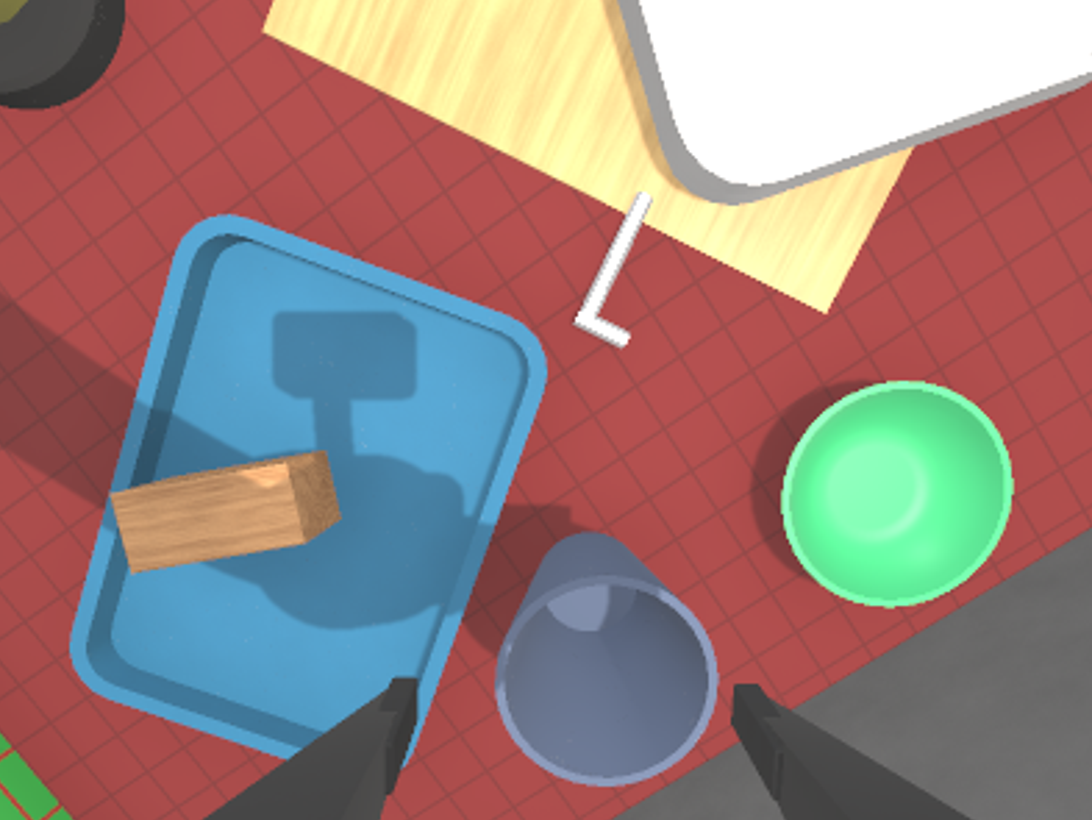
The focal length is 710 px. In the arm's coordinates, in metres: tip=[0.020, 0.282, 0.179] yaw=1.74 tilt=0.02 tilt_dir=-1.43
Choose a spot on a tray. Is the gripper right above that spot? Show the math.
Tray: pixel (393, 462)
Spot straight below the gripper: (567, 582)
Error right in the image ≈ -0.078 m
Error up in the image ≈ 0.028 m
Image right, in the arm's axes = (cos(yaw), sin(yaw)) = (cos(1.74), sin(1.74)) = (-0.168, 0.986)
Image up, in the arm's axes = (-sin(yaw), cos(yaw)) = (-0.986, -0.168)
Move = error right * image right + error up * image up = -0.078 * (-0.168, 0.986) + 0.028 * (-0.986, -0.168) = (-0.015, -0.082) m
New position = tip + move = (0.020, 0.282) + (-0.015, -0.082) = (0.005, 0.200) m
Distance to move = sqrt((-0.015)^2 + (-0.082)^2) = 0.083 m
Lined up (within 0.02 m)? 0.083 >= 0.02, so no
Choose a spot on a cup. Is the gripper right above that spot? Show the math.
Cup: pixel (604, 668)
Spot straight below the gripper: (567, 582)
Error right in the image ≈ 0.018 m
Error up in the image ≈ -0.053 m
Image right, in the arm's axes = (cos(yaw), sin(yaw)) = (cos(1.74), sin(1.74)) = (-0.168, 0.986)
Image up, in the arm's axes = (-sin(yaw), cos(yaw)) = (-0.986, -0.168)
Move = error right * image right + error up * image up = 0.018 * (-0.168, 0.986) + (-0.053) * (-0.986, -0.168) = (0.049, 0.027) m
New position = tip + move = (0.020, 0.282) + (0.049, 0.027) = (0.069, 0.309) m
Distance to move = sqrt(0.049^2 + 0.027^2) = 0.056 m
Lined up (within 0.02 m)? 0.056 >= 0.02, so no
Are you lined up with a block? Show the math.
Block: pixel (226, 512)
Spot straight below the gripper: (567, 582)
Error right in the image ≈ -0.132 m
Error up in the image ≈ 0.012 m
Image right, in the arm's axes = (cos(yaw), sin(yaw)) = (cos(1.74), sin(1.74)) = (-0.168, 0.986)
Image up, in the arm's axes = (-sin(yaw), cos(yaw)) = (-0.986, -0.168)
Move = error right * image right + error up * image up = -0.132 * (-0.168, 0.986) + 0.012 * (-0.986, -0.168) = (0.010, -0.132) m
New position = tip + move = (0.020, 0.282) + (0.010, -0.132) = (0.030, 0.150) m
Distance to move = sqrt(0.010^2 + (-0.132)^2) = 0.132 m
Lined up (within 0.02 m)? 0.132 >= 0.02, so no
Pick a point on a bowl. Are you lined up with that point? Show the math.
Bowl: pixel (896, 493)
Spot straight below the gripper: (567, 582)
Error right in the image ≈ 0.150 m
Error up in the image ≈ 0.019 m
Image right, in the arm's axes = (cos(yaw), sin(yaw)) = (cos(1.74), sin(1.74)) = (-0.168, 0.986)
Image up, in the arm's axes = (-sin(yaw), cos(yaw)) = (-0.986, -0.168)
Move = error right * image right + error up * image up = 0.150 * (-0.168, 0.986) + 0.019 * (-0.986, -0.168) = (-0.044, 0.145) m
New position = tip + move = (0.020, 0.282) + (-0.044, 0.145) = (-0.024, 0.427) m
Distance to move = sqrt((-0.044)^2 + 0.145^2) = 0.152 m
Lined up (within 0.02 m)? 0.152 >= 0.02, so no
